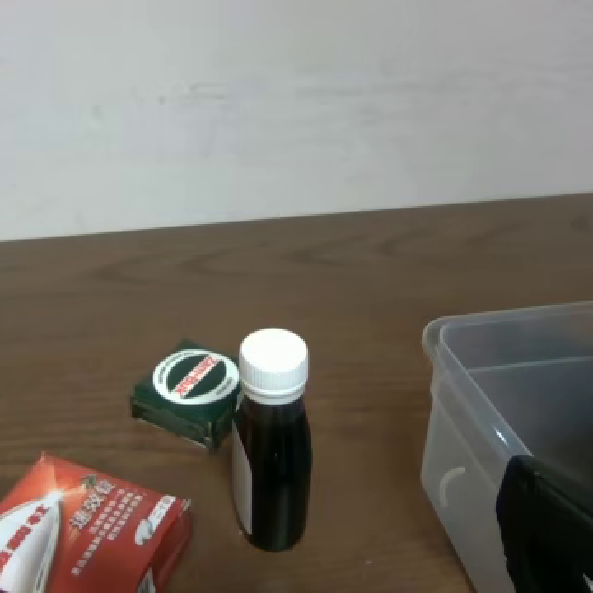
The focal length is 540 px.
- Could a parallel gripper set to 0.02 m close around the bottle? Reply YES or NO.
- NO.
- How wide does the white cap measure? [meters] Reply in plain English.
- To grasp the white cap, the gripper must open about 0.03 m.
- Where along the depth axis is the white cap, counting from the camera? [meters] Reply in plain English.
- From the lens, the white cap is about 0.23 m away.
